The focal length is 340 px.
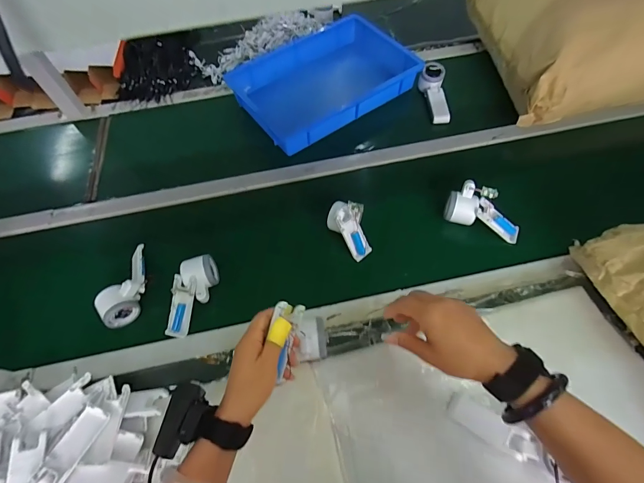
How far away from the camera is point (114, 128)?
2.832ft

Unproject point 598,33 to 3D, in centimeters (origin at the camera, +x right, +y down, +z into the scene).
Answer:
(56.1, -42.2, 69.0)

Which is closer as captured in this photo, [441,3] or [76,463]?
[76,463]

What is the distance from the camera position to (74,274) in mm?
748

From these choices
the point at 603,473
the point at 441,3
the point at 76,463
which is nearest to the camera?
the point at 603,473

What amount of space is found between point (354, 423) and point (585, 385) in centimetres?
36.5

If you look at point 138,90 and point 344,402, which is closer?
point 344,402

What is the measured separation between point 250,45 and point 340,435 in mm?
971

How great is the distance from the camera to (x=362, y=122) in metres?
0.829

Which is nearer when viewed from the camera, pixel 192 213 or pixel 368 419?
pixel 368 419

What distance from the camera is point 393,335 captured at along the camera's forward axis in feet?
1.290

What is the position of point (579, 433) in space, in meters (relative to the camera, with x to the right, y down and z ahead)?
(0.222, 0.165, 0.293)

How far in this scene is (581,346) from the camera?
0.542 metres

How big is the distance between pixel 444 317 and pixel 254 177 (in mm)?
558

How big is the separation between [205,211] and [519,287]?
65.8 centimetres

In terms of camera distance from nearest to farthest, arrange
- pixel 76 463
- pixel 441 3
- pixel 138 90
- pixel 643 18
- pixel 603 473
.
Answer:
pixel 603 473 < pixel 76 463 < pixel 643 18 < pixel 138 90 < pixel 441 3

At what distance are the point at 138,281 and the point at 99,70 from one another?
684 mm

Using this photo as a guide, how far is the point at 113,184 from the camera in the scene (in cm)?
78.0

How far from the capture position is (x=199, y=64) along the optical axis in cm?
97.9

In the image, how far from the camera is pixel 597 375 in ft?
1.723

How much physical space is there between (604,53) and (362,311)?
0.718m

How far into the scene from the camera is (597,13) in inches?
27.17

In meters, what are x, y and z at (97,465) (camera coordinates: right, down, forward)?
(-0.309, 0.309, 0.468)
